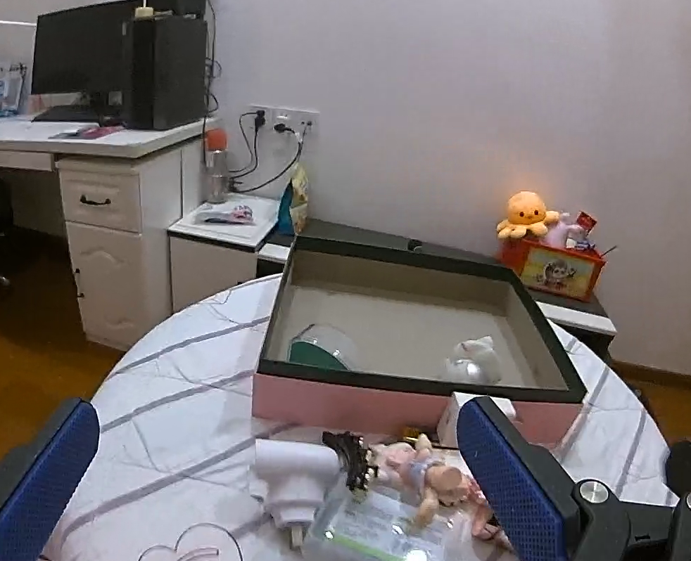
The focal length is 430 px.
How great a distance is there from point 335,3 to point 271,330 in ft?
4.31

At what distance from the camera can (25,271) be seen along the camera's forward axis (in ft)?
5.33

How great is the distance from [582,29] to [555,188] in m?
0.59

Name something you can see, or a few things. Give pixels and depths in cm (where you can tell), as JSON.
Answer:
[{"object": "clear plastic case", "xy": [379, 536]}, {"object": "doll", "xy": [425, 469], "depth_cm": 25.0}, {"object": "monitor", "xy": [80, 58], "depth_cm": 125.0}, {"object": "white plug", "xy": [291, 469], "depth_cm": 24.2}]

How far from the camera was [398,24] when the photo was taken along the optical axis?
4.116 ft

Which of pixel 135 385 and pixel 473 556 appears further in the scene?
pixel 135 385

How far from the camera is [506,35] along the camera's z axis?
3.991 ft

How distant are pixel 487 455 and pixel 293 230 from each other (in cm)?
135.8

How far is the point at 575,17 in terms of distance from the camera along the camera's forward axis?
1135 mm

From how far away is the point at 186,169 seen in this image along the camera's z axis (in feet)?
4.32

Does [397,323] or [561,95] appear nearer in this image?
[397,323]

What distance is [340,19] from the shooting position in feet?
4.17

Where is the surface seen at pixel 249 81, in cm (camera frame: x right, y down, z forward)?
(-32.3, -71.2, 140.6)

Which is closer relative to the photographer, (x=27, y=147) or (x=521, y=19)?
(x=27, y=147)

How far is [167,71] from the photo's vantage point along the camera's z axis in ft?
3.73

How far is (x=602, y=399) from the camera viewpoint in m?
0.41

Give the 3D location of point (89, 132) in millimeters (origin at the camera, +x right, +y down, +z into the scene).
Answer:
(-780, -467, 1117)

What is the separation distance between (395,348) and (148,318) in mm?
1082
